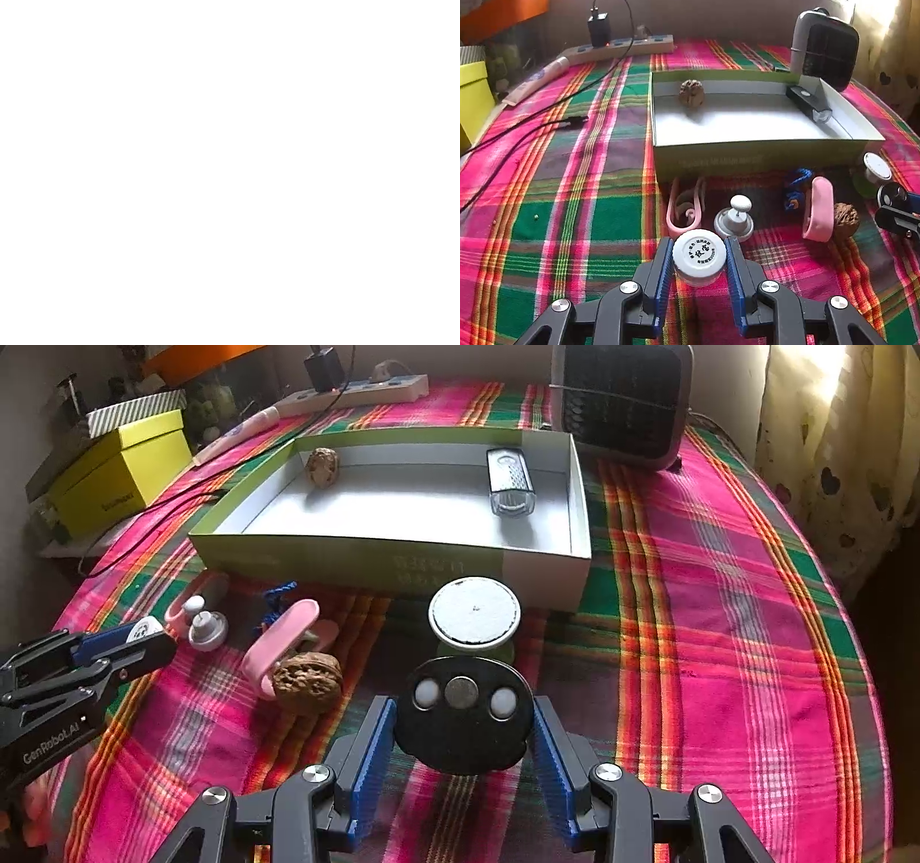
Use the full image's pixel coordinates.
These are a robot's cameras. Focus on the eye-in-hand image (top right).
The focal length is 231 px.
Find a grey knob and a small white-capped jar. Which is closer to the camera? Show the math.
Grey knob: pixel (733, 220), depth: about 13.7 cm
Small white-capped jar: pixel (700, 256), depth: about 10.7 cm
Comparison: 10.7 < 13.7
Closer: small white-capped jar
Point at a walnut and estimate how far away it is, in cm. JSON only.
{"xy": [691, 92], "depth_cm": 23.2}
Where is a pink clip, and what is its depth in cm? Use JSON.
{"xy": [684, 208], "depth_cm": 15.2}
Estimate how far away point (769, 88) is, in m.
0.280
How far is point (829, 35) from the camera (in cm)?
25.5
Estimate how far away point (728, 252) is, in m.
0.105
